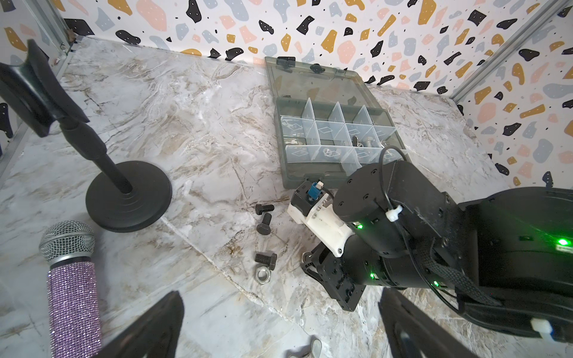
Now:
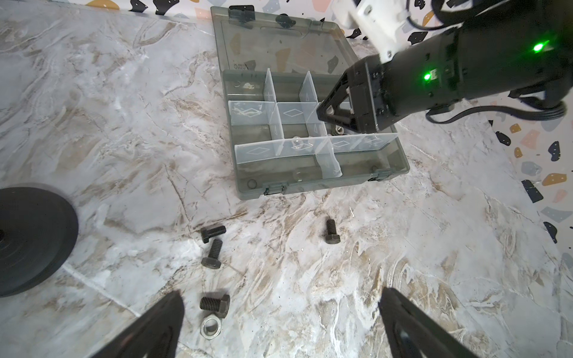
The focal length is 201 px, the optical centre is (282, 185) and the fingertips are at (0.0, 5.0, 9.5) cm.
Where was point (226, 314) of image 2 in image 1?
[273, 269]
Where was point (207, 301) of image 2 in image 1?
[260, 256]
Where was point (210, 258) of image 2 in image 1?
[264, 224]
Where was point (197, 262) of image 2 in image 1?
[252, 229]
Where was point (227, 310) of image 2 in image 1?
[274, 266]
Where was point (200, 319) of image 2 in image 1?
[254, 269]
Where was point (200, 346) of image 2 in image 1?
[253, 291]
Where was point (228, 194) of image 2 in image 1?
[275, 183]
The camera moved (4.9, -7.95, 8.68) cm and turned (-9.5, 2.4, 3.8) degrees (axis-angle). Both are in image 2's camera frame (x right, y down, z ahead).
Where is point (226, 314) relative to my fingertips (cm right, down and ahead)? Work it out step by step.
Same point in image 1: (273, 269)
Lens distortion: small
Corrected for the turn = (273, 269) rotated by (9.5, -2.4, -3.8) degrees = (269, 233)
Shift in y = 233 - 314 = -81 px
Pixels from centre = 233 - 185 = 48 px
Depth = (focal length * move down - pixels from centre * move ahead) / shift = (201 * (-7.95) - 48 * 8.68) / (-81) = (-1597.95 - 416.64) / (-81) = -2014.59 / (-81) = 24.9 cm
Right of the camera: about -7.0 cm
Down from the camera: about 14.9 cm
From the fingertips = (right, down, depth) - fingertips = (-7.0, 14.9, 24.9) - (0.0, 5.0, 9.5) = (-7.0, 9.9, 15.4) cm
Between the fingers? no
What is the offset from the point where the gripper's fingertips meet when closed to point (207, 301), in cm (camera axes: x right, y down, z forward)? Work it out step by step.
Same point in image 1: (260, 256)
Lens distortion: small
Corrected for the turn = (260, 256) rotated by (9.5, -2.4, -3.8) degrees = (256, 222)
Shift in y = 222 - 301 = -79 px
Pixels from centre = 222 - 185 = 37 px
Depth = (focal length * move down - pixels from centre * move ahead) / shift = (201 * (-7.95) - 37 * 8.68) / (-79) = (-1597.95 - 321.16) / (-79) = -1919.11 / (-79) = 24.3 cm
Right of the camera: about -9.0 cm
Down from the camera: about 13.0 cm
From the fingertips = (right, down, depth) - fingertips = (-9.0, 13.0, 24.3) - (0.0, 5.0, 9.5) = (-9.0, 8.0, 14.8) cm
Between the fingers? no
